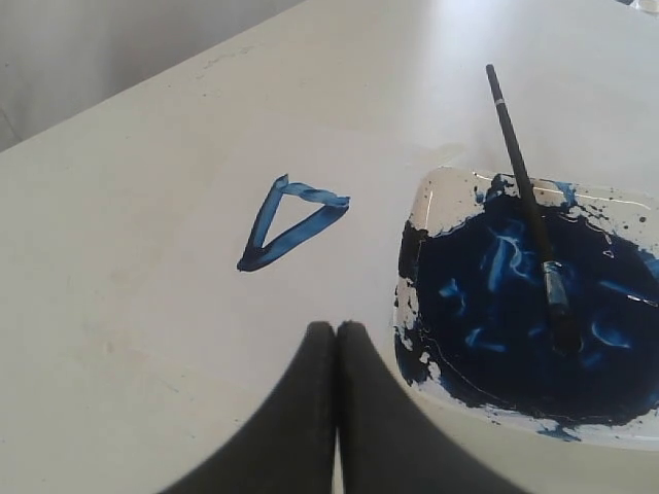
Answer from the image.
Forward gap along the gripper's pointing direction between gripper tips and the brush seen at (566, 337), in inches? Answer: Roughly 9.4 in
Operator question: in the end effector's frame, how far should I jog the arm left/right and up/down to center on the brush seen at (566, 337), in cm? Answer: Right: 18.4 cm, down: 14.9 cm
